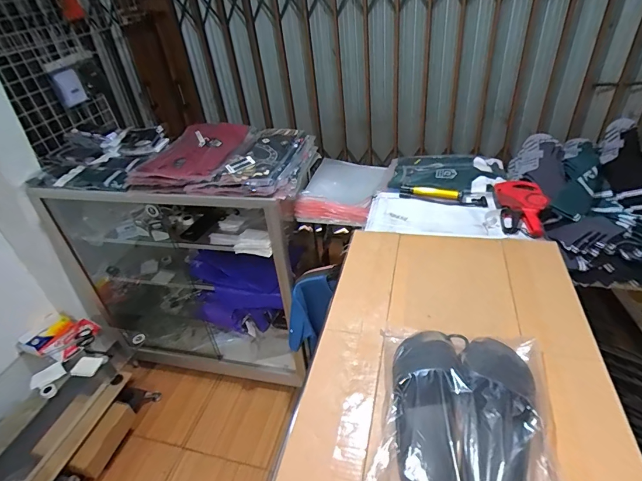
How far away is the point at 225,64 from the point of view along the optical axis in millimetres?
2423

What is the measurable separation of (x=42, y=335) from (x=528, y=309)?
71.47 inches

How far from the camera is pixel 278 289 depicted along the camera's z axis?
1.421m

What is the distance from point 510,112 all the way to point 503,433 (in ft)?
6.282

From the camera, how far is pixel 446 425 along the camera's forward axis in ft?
1.805

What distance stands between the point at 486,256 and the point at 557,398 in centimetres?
38.9

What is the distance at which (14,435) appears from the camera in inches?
55.88

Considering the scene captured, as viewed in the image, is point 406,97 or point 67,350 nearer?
point 67,350

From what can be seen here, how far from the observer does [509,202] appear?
3.388ft

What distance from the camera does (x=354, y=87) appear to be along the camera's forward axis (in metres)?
2.158

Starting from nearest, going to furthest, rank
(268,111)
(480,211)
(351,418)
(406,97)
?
(351,418), (480,211), (406,97), (268,111)

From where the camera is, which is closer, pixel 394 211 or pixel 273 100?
pixel 394 211

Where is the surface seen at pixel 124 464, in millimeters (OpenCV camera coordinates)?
(-809, 920, 1535)

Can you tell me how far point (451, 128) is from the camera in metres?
2.151

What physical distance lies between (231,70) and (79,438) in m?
2.190

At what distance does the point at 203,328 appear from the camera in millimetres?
1823

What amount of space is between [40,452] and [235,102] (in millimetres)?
2220

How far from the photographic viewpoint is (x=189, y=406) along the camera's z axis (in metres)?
1.731

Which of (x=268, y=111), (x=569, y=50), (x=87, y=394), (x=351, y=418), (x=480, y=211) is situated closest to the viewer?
(x=351, y=418)

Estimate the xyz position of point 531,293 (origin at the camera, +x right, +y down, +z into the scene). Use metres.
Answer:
(0.453, 0.115, 0.803)

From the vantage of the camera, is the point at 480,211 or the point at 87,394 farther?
the point at 87,394

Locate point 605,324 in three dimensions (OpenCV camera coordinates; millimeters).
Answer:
(812, 241, 1067)

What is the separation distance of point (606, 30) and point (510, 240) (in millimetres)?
1446
